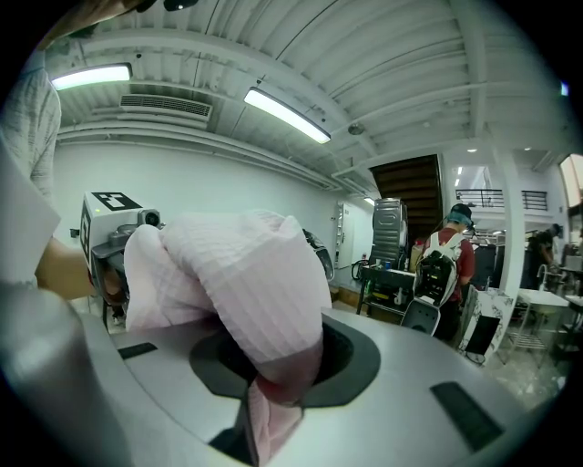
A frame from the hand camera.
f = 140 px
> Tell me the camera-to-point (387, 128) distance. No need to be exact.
1.4 m
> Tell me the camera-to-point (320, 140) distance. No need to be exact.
1.6 m
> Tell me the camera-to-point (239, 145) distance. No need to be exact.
1.8 m
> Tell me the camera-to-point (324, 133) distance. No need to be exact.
1.5 m
